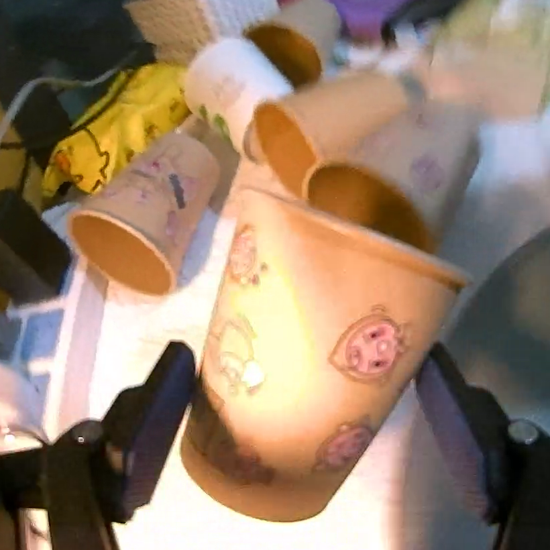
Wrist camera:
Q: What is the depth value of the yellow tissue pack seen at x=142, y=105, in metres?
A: About 0.258 metres
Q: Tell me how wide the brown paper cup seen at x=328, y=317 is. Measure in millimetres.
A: About 50 millimetres
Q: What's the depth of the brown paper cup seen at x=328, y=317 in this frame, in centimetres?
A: About 8.6 centimetres
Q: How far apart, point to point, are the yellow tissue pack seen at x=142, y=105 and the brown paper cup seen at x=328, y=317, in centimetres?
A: About 23.7 centimetres
